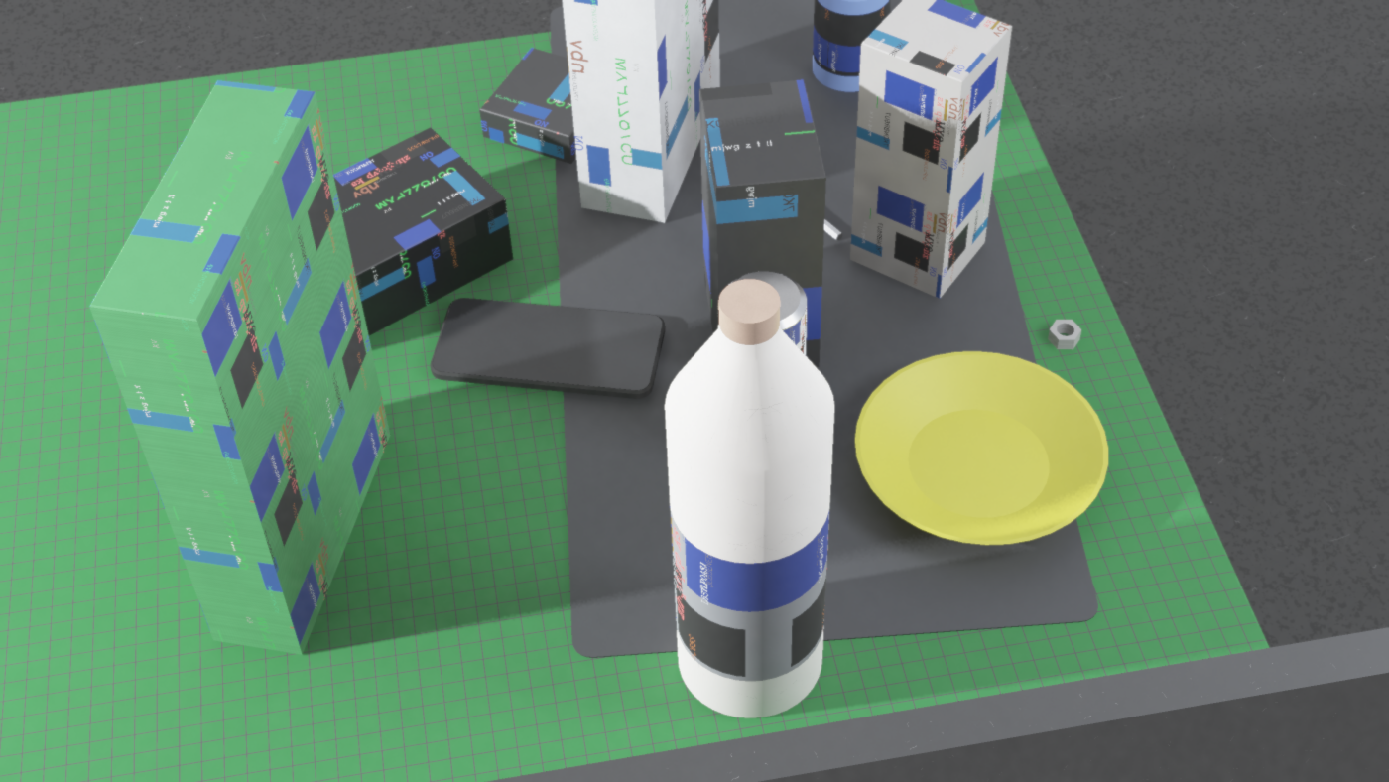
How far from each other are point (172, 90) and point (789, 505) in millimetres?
782

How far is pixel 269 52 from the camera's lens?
2.56 meters

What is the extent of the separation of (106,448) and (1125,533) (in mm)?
679

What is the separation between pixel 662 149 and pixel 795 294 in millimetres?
235

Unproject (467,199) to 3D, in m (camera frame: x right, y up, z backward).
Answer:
(-0.161, 0.135, -1.362)

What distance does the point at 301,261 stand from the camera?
42.92 inches

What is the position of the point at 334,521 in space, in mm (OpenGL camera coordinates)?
(-226, -82, -1209)

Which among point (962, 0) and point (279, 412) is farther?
point (962, 0)

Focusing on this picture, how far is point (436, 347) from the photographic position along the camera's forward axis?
1341 millimetres

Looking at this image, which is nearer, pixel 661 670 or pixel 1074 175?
pixel 661 670

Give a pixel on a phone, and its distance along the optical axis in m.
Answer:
(549, 347), 1.337 m

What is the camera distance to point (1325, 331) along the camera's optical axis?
2.18 metres

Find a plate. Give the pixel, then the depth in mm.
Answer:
(981,448), 1274 mm

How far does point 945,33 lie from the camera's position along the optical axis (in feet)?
4.12

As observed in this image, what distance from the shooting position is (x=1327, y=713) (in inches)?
30.36

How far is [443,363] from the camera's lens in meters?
1.33

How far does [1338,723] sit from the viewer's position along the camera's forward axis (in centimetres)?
78.0

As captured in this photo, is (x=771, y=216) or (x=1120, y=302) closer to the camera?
(x=771, y=216)

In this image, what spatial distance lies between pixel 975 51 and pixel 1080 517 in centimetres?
30.9
